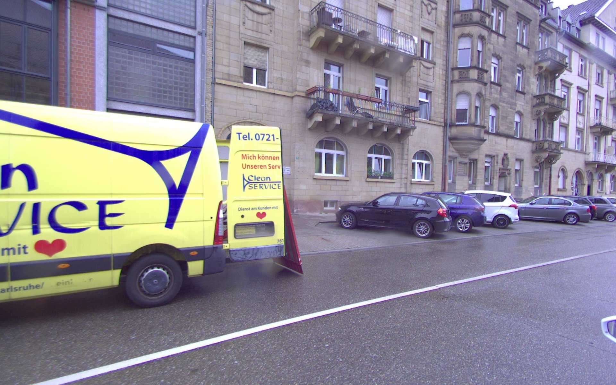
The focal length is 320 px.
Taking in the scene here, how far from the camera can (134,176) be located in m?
3.99

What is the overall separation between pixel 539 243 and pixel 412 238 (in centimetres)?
384

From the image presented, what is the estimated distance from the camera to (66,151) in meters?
3.66

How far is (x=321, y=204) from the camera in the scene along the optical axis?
19427 millimetres

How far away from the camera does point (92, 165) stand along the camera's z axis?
377 cm

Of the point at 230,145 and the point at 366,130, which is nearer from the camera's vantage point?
the point at 230,145

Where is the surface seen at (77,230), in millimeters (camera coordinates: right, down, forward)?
(-2709, 398, 3678)

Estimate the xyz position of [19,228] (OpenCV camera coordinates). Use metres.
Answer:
(-3.11, 0.35, 3.39)

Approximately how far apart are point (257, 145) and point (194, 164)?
98 cm

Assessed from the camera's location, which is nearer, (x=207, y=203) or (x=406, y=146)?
(x=207, y=203)

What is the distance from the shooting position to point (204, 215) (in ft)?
14.5

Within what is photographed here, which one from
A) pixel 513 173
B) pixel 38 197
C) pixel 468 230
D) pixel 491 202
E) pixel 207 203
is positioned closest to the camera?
pixel 38 197

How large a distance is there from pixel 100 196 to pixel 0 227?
0.93 metres

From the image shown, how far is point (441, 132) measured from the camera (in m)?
20.9

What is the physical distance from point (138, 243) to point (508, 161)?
28.0 m

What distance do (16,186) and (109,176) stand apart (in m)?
0.85

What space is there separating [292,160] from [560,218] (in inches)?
587

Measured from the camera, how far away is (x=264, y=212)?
16.0 feet

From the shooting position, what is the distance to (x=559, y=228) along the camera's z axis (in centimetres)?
1453

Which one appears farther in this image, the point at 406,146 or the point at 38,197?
the point at 406,146

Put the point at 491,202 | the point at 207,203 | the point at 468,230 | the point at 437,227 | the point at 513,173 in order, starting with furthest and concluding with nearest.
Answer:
the point at 513,173 → the point at 491,202 → the point at 468,230 → the point at 437,227 → the point at 207,203

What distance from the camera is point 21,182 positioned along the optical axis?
343 centimetres

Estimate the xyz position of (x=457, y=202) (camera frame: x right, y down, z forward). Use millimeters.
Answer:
(5710, 279, 12217)
